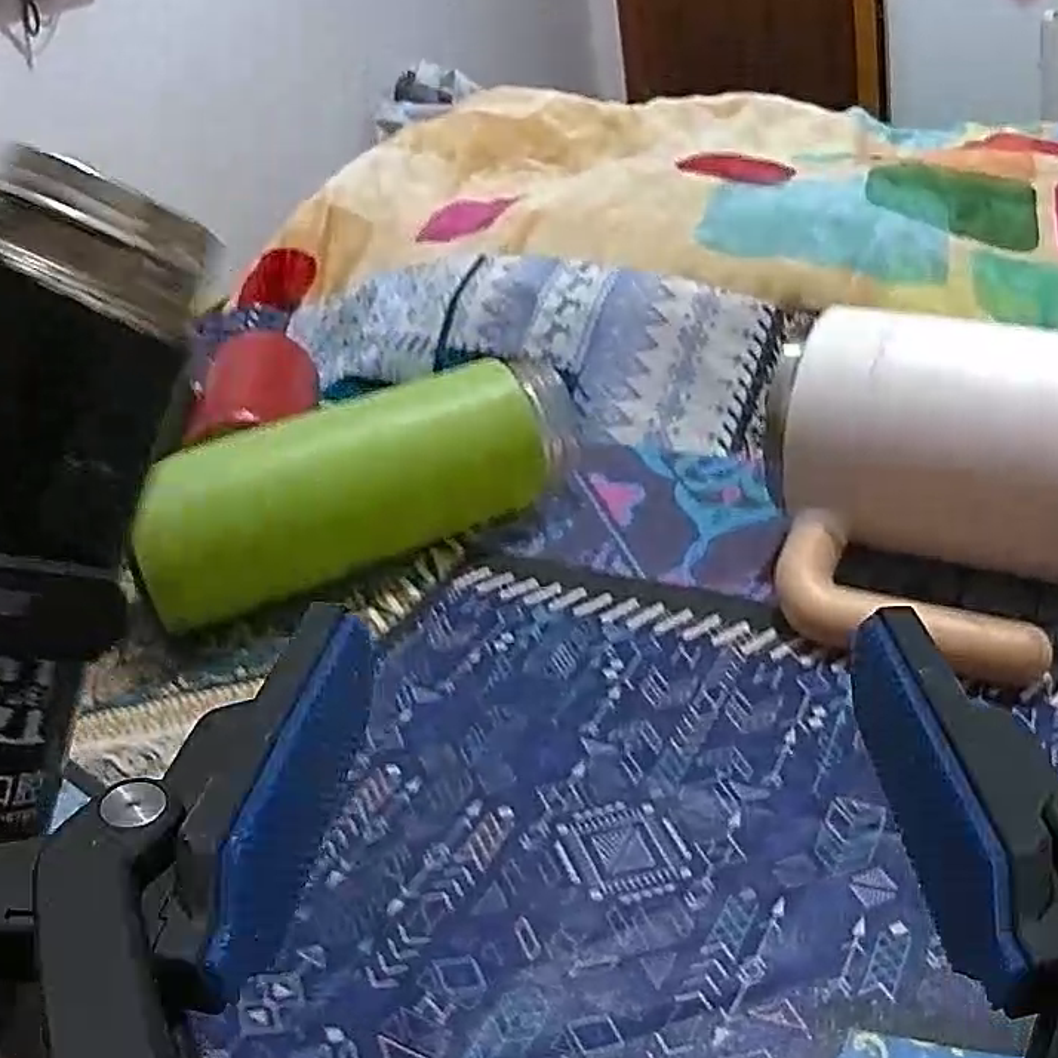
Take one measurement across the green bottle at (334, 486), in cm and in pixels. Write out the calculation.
True span ≈ 6.4 cm
Endpoints: (308, 410), (365, 575)
Span in the image = √((365 - 308)² + (575 - 410)²) = 175 px
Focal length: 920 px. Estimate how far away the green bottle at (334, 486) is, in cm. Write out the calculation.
Depth = focal length × true span / span in the image = 920 × 6.4 / 175 = 33.6 cm
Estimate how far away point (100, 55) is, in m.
1.291
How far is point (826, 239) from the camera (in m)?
0.621
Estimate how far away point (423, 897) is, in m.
0.205
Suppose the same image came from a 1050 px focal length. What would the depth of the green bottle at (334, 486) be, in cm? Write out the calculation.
Depth = focal length × true span / span in the image = 1050 × 6.4 / 175 = 38.4 cm
